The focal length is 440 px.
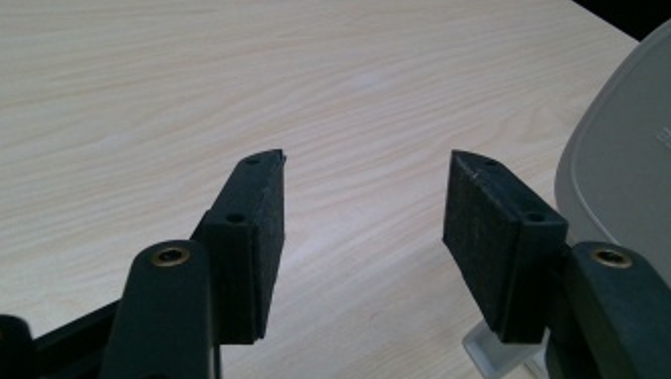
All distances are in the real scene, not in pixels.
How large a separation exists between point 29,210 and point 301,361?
0.538 feet

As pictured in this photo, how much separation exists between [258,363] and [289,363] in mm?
14

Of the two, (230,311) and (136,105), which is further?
(136,105)

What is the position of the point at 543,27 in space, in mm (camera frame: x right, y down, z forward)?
(236, -185, 493)

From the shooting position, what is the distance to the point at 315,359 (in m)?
0.21

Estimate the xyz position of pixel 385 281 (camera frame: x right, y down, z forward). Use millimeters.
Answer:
(28, 50, 240)

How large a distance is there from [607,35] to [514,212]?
550mm

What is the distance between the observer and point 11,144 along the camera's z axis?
257 mm

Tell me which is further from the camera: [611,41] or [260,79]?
[611,41]

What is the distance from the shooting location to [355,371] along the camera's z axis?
0.673ft

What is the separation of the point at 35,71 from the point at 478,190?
0.33 metres

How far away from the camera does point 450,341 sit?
224mm

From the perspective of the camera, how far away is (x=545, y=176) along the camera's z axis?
0.32 m

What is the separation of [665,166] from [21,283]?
0.858 feet

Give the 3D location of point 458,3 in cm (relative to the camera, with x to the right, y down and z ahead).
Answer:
(14.1, -21.3, 49.7)

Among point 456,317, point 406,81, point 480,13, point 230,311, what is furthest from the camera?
point 480,13

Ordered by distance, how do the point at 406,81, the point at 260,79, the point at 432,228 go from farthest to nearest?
the point at 406,81
the point at 260,79
the point at 432,228

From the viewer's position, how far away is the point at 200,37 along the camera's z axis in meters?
0.36

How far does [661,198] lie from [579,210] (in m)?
0.03

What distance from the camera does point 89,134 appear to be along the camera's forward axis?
273 millimetres

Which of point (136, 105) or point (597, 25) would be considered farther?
point (597, 25)

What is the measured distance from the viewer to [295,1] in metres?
0.43

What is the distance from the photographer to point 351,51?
388 millimetres
